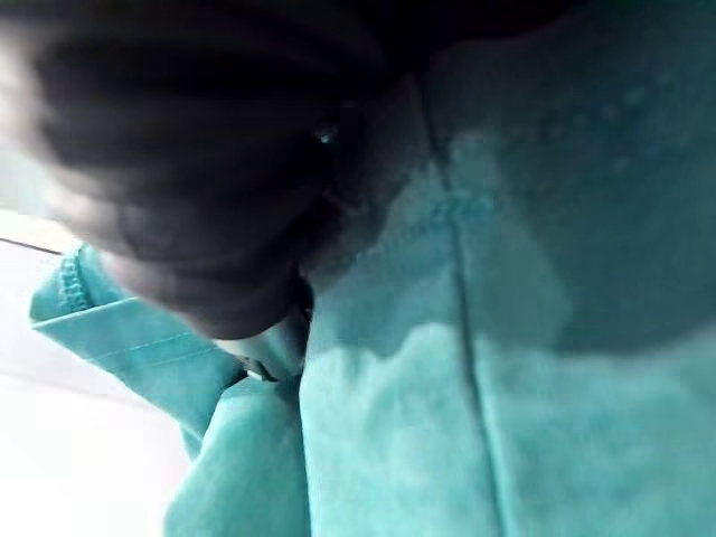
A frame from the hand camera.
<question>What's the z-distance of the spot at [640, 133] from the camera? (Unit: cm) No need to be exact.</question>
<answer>Around 7 cm</answer>
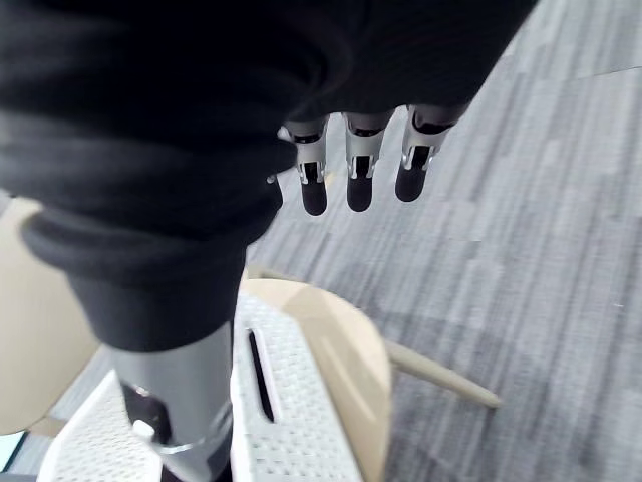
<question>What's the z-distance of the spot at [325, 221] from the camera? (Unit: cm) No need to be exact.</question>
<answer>Around 101 cm</answer>
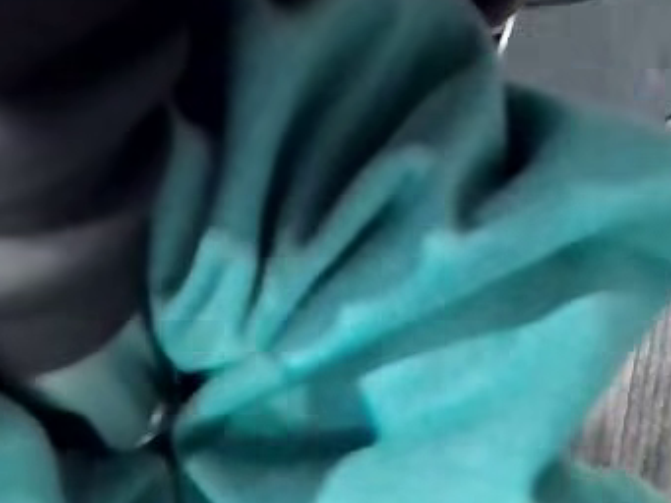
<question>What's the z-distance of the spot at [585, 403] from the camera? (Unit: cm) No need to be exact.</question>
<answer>Around 6 cm</answer>
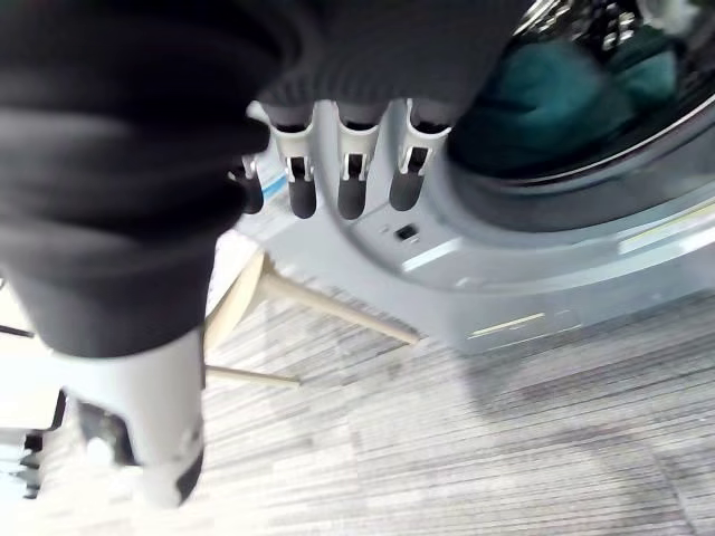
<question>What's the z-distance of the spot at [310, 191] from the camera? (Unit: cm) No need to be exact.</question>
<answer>Around 16 cm</answer>
